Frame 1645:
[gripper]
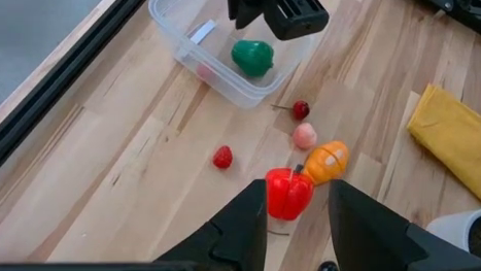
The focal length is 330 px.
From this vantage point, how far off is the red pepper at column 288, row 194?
roughly 367 millimeters
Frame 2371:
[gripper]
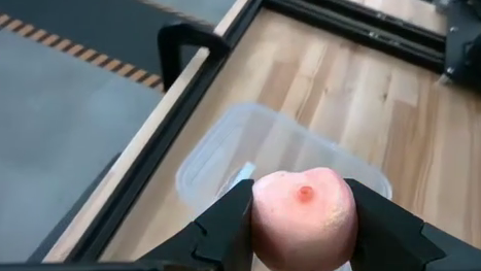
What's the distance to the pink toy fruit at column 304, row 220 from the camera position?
roughly 84 millimeters
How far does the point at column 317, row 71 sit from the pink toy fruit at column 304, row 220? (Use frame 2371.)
roughly 425 millimeters
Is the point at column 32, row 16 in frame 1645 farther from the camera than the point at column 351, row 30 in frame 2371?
yes
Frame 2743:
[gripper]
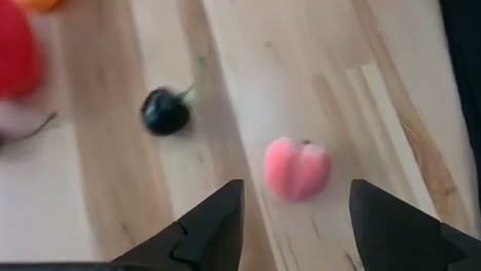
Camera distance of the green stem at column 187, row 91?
roughly 192 millimeters
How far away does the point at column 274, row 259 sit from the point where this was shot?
roughly 164 millimeters
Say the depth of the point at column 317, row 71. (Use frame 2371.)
roughly 481 millimeters
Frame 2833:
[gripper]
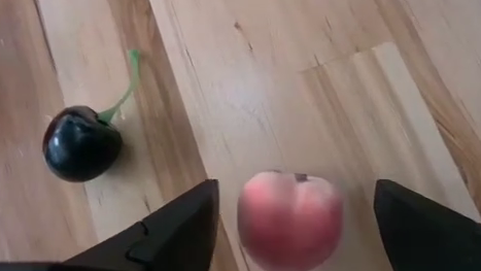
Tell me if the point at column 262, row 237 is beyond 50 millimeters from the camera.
yes
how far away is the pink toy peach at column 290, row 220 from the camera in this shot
roughly 92 millimeters
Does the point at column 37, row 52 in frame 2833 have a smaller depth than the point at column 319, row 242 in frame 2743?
yes
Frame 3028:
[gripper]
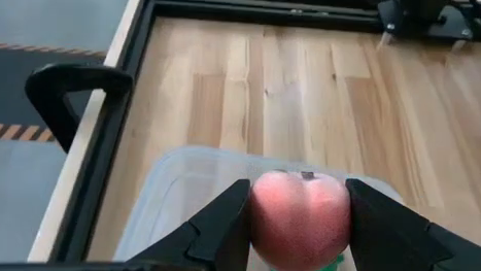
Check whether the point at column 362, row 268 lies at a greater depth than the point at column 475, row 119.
no
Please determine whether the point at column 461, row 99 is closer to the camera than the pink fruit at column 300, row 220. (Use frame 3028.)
no
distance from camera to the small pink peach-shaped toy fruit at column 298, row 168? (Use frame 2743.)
roughly 152 millimeters
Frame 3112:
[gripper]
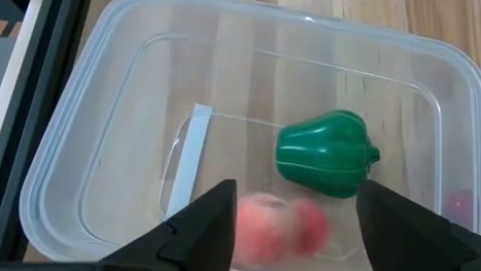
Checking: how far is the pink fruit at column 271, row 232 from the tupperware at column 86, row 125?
roughly 103 millimeters
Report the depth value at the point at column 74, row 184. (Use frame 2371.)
roughly 1282 millimeters
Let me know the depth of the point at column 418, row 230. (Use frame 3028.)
roughly 67 millimeters
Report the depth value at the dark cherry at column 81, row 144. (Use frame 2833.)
roughly 111 millimeters
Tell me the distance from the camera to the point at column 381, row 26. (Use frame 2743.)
roughly 194 millimeters
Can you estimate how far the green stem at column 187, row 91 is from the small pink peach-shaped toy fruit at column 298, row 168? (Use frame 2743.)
roughly 80 millimeters
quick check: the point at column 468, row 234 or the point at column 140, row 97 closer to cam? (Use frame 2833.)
the point at column 468, row 234
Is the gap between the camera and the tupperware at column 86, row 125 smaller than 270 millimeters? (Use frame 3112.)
yes
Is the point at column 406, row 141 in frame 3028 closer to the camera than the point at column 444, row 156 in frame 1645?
yes
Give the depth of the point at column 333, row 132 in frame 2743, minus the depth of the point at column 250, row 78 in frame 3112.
-58 millimeters
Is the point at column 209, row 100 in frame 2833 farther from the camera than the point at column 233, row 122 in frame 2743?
no
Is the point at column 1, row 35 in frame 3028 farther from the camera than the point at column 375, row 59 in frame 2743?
yes
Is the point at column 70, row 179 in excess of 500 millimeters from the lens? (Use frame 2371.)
yes
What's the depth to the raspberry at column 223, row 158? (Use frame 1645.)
roughly 398 millimeters
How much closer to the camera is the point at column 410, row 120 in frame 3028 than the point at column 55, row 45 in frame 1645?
1009 millimeters
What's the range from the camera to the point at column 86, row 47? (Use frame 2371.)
roughly 1654 millimeters
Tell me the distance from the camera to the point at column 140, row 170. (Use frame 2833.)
roughly 126 millimeters
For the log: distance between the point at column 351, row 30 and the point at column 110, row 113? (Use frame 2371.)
roughly 1185 millimeters
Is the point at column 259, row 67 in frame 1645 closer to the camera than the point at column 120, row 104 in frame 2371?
yes
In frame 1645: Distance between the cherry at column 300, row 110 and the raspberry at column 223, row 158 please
roughly 122 millimeters
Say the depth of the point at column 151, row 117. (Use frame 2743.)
roughly 172 millimeters
